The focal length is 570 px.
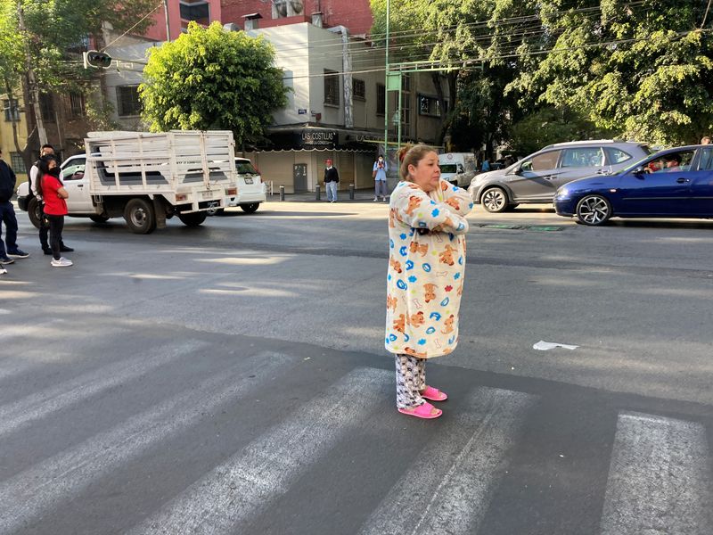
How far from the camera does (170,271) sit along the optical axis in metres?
8.20

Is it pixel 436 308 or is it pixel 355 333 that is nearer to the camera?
pixel 436 308

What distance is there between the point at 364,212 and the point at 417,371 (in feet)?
42.7

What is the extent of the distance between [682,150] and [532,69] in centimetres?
1417

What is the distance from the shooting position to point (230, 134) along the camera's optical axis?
1321 cm

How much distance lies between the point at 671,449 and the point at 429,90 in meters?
37.9

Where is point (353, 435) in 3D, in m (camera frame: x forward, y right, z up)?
(3.30, -0.02, -0.98)

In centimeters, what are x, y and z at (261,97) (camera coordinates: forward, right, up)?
(2716, -456, 815)

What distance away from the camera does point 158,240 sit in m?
11.3

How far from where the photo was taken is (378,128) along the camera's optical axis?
112ft

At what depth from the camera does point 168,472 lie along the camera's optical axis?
2.96 meters

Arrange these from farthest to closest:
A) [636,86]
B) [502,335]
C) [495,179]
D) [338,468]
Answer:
[636,86], [495,179], [502,335], [338,468]

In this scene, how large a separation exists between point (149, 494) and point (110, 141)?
420 inches

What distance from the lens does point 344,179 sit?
31422mm

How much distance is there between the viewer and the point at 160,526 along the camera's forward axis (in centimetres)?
252

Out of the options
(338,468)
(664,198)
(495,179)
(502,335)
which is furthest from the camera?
(495,179)

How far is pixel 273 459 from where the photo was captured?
121 inches

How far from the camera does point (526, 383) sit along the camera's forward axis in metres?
3.98

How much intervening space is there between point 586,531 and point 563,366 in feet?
6.57

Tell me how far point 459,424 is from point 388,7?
80.5 feet

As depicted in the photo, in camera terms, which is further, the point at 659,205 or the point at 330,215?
the point at 330,215

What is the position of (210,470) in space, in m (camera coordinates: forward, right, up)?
(2.97, -0.76, -1.06)

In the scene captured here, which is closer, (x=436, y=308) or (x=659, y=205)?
(x=436, y=308)
